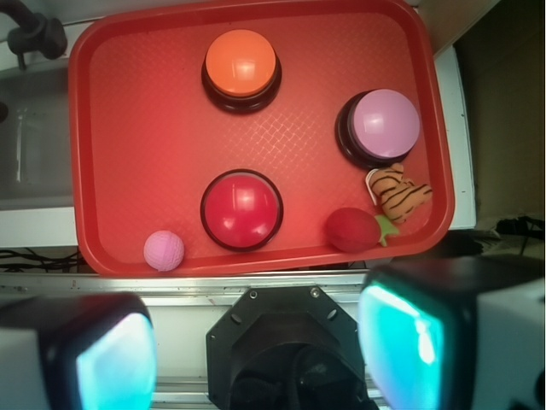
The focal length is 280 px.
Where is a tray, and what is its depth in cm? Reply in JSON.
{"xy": [162, 162], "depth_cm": 31.3}
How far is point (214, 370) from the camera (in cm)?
26.1
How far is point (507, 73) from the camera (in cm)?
26.8
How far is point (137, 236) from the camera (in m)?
0.31
